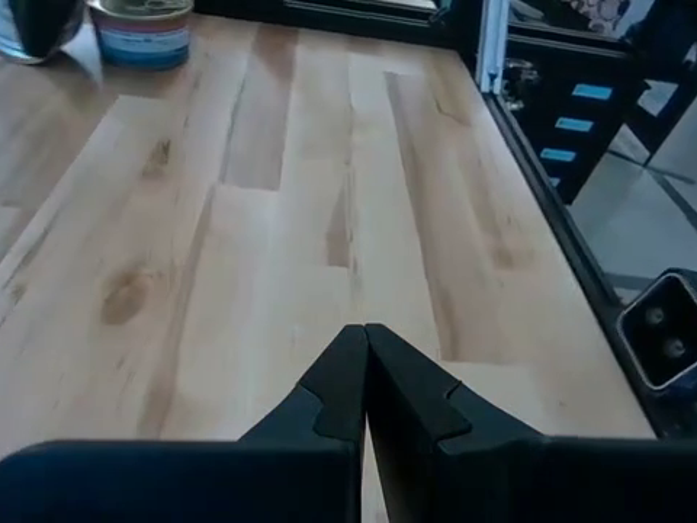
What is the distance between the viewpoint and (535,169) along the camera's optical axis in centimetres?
36.8

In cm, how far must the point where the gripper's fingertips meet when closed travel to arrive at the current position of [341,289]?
13.5

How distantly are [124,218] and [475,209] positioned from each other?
21.7 cm

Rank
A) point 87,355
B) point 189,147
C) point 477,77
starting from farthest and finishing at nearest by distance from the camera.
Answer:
point 477,77 → point 189,147 → point 87,355

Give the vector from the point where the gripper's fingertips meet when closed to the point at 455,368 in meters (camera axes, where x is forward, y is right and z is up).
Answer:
(0.111, 0.045, -0.029)

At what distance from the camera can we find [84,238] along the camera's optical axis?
23.9cm

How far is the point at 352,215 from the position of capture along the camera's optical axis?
0.945ft

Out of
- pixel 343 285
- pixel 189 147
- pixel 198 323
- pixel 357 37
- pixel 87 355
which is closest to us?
pixel 87 355

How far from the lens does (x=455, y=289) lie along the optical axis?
259 millimetres

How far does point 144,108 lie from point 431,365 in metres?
0.333

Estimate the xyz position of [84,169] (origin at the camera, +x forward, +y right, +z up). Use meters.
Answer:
(0.279, -0.161, 0.056)

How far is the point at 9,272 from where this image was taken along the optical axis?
0.707 ft

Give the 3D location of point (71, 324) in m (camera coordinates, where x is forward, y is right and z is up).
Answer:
(0.201, -0.123, -0.028)

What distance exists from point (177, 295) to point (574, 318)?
0.208 m

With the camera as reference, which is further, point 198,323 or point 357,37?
point 357,37

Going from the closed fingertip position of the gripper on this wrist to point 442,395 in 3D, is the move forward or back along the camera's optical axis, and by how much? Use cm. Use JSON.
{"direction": "back", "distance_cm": 3.9}

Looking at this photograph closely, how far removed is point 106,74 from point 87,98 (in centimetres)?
4.1

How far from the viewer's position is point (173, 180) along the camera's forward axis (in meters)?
0.284

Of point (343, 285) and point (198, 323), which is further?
point (343, 285)

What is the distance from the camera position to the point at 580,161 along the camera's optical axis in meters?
0.602

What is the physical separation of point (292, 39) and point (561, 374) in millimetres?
405

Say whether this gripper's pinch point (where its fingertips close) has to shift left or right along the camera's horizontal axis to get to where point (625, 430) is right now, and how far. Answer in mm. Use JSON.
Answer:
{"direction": "right", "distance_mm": 119}

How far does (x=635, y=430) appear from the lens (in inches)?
8.45

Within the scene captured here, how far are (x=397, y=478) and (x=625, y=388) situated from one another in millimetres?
199

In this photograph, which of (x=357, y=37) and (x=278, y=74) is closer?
(x=278, y=74)

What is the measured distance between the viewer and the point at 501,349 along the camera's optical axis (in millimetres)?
234

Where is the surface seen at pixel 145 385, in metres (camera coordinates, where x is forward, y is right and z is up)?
(0.188, -0.083, -0.051)
